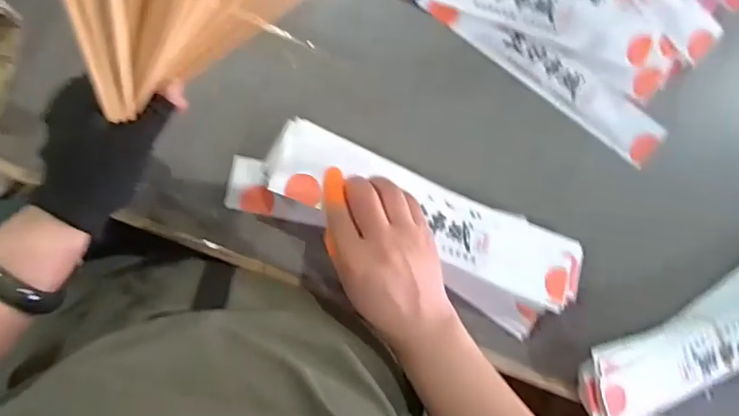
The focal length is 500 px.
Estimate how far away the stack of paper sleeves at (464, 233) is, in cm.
44.0
